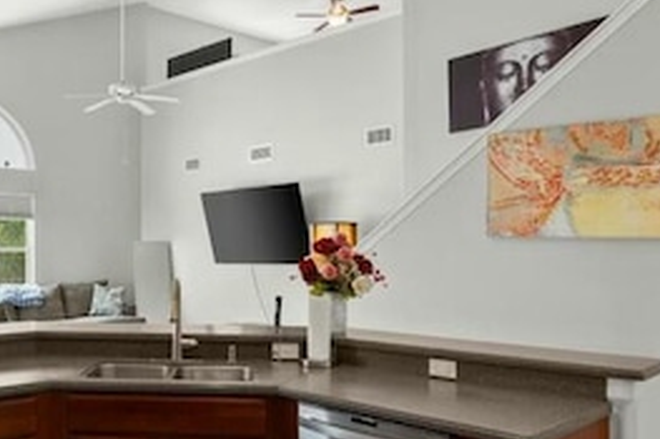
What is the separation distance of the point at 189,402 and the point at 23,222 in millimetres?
6538

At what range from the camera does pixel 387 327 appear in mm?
4900

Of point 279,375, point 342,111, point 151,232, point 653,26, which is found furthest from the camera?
point 151,232

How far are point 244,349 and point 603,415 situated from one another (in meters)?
1.48

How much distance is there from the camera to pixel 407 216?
482cm

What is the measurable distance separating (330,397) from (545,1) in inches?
139

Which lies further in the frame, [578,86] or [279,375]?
[578,86]

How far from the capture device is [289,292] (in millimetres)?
7578

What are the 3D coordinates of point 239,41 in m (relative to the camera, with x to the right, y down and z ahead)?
(-1.38, -2.60, 10.51)

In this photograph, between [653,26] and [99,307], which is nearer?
[653,26]

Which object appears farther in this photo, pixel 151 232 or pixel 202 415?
pixel 151 232

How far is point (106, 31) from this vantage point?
353 inches

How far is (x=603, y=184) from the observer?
4.11 metres

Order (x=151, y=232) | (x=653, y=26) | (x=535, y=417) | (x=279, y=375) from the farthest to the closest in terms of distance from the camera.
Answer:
1. (x=151, y=232)
2. (x=653, y=26)
3. (x=279, y=375)
4. (x=535, y=417)

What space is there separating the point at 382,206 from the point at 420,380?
159 inches

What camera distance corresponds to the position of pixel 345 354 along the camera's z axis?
3269mm

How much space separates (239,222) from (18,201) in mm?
2840

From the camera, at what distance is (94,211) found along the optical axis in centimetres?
885

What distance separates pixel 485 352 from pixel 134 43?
7.49 metres

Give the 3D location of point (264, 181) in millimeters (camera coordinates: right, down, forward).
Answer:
(-762, -406, 7885)

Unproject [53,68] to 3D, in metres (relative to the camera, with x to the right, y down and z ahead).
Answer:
(-3.48, -1.90, 8.54)

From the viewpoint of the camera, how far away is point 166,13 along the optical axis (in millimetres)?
9378

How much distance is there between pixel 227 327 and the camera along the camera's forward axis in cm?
354
